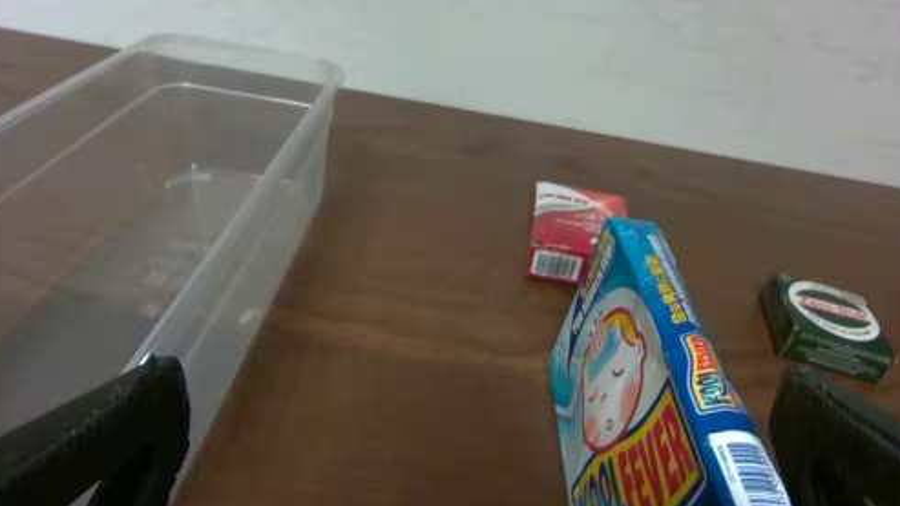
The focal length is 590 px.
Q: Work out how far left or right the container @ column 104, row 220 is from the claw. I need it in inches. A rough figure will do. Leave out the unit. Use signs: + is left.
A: 9
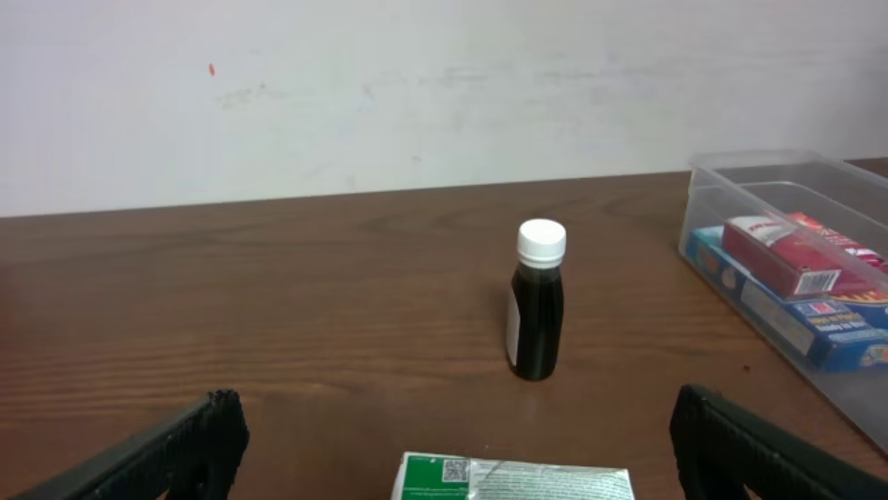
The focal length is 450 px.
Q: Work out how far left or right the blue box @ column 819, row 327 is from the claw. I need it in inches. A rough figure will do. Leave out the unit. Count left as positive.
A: -10
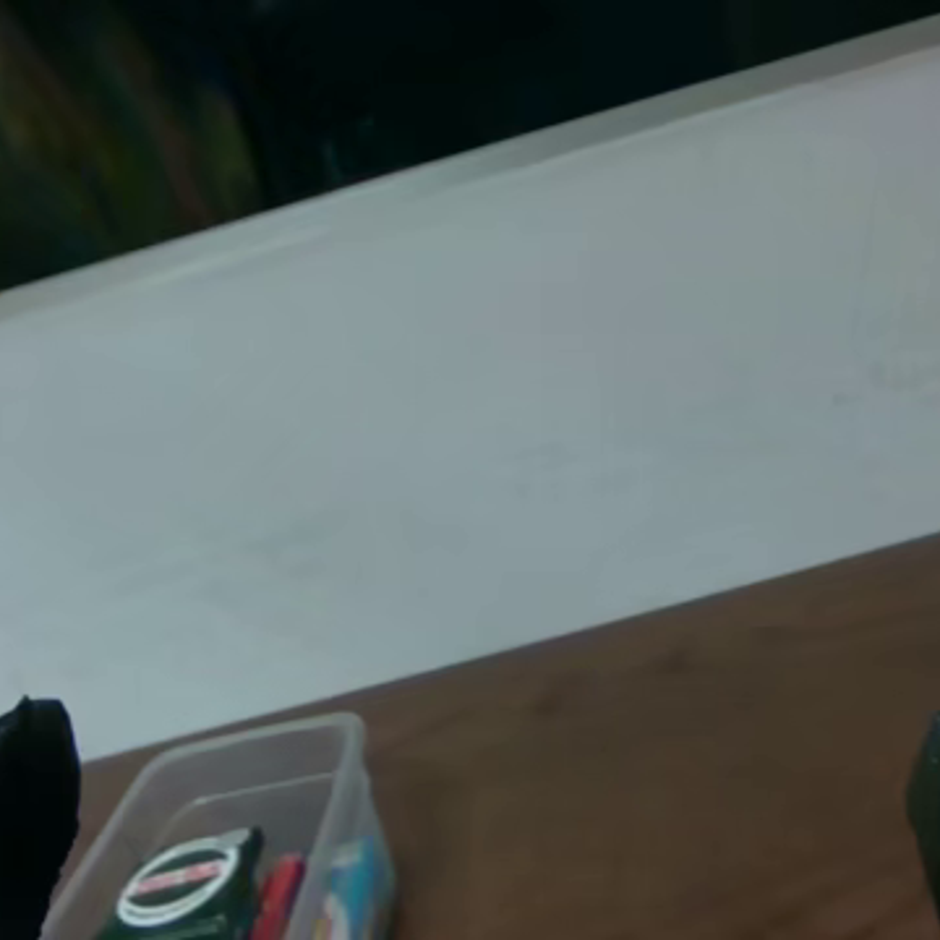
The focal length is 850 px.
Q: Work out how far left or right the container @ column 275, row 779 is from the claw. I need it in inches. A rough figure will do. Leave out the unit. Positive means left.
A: 5
